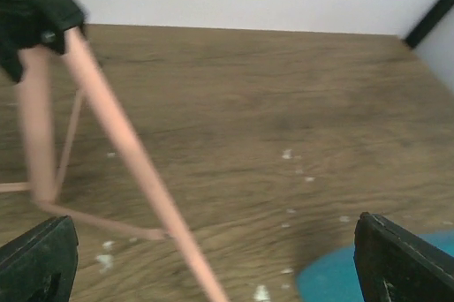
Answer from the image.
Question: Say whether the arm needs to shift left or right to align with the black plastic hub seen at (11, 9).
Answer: left

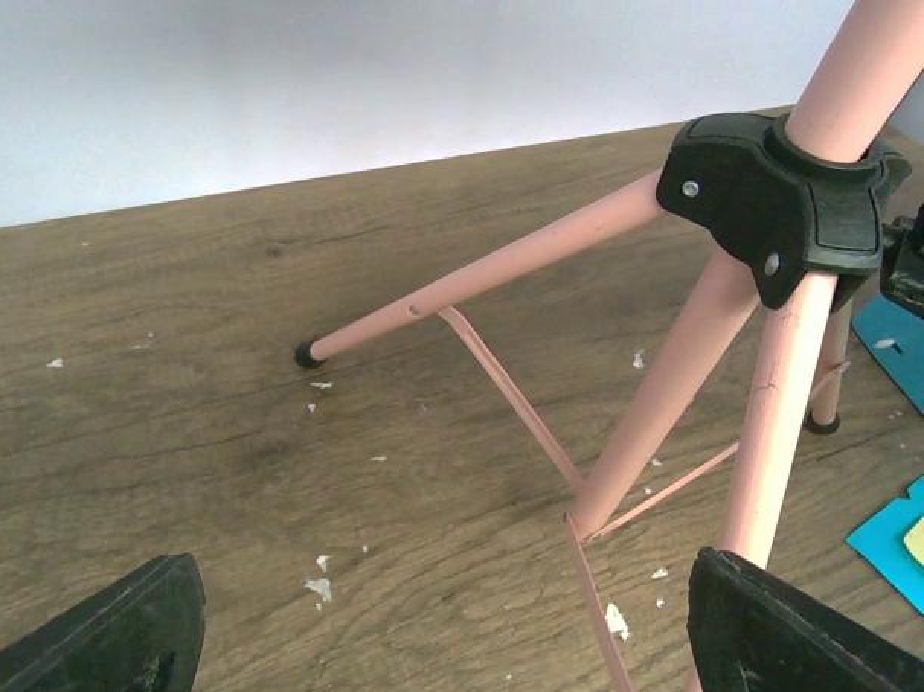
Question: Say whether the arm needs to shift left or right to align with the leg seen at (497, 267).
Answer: right

